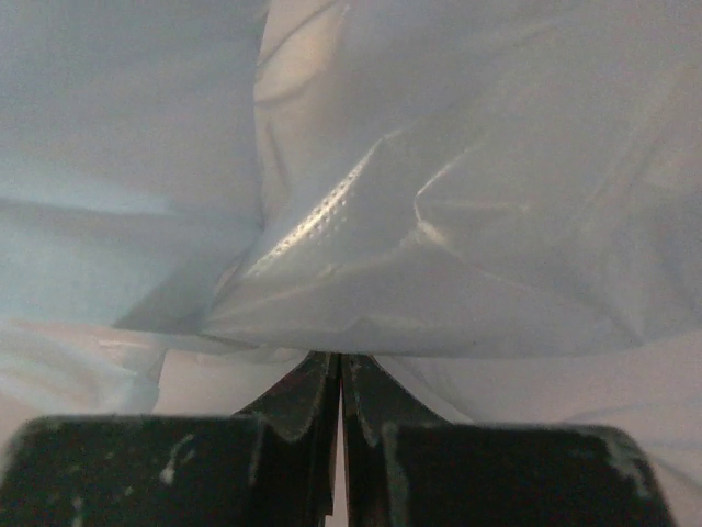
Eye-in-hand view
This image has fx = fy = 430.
The distance from the camera to pixel (x=343, y=336) is 12.5 cm.
Pixel (x=269, y=303) sits 14.6 cm from the camera.
From the lens, pixel (x=194, y=261) is about 15.1 cm away.
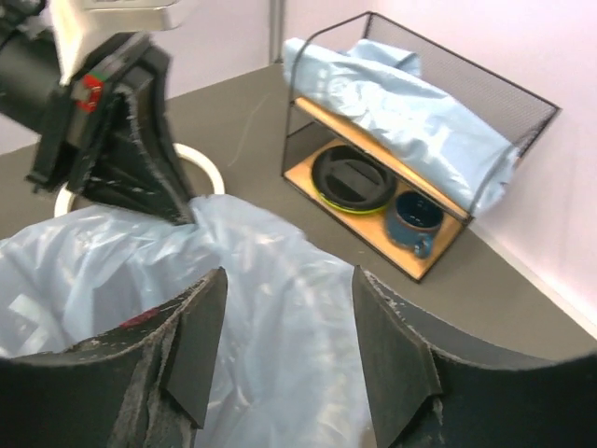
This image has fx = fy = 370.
The distance from the camera to pixel (x=327, y=369) is 21.3 cm.
Pixel (x=110, y=89) sits 17.7 cm from the camera.
From the lens, pixel (x=518, y=292) is about 56.8 cm away.
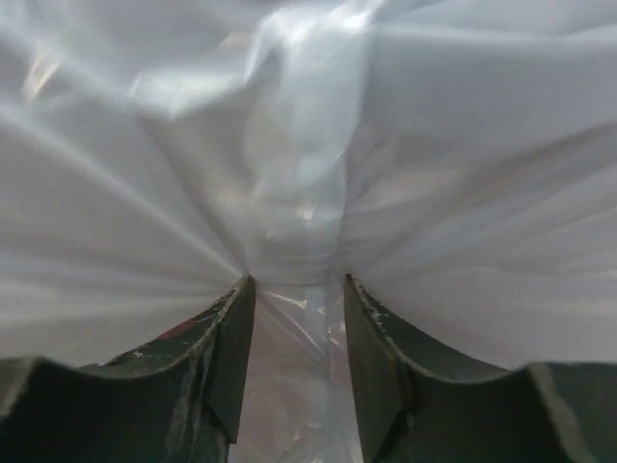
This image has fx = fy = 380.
The distance from the camera to pixel (x=214, y=66) is 13.2 cm.
Pixel (x=83, y=407) sits 3.8 cm from the camera.
From the lens, pixel (x=495, y=400) is about 3.9 cm away.
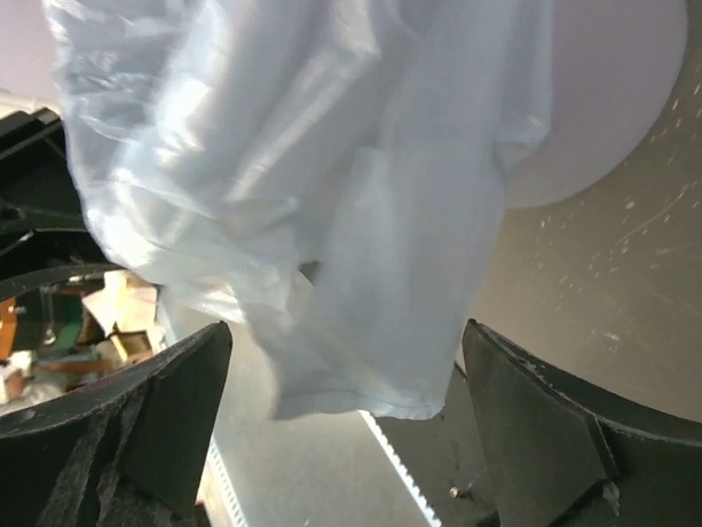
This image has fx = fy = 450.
The distance from the camera to pixel (x=660, y=299) is 26.2 cm.
Pixel (x=162, y=524) sits 9.6 cm from the camera.
From the lens, pixel (x=501, y=325) is about 34.3 cm away.
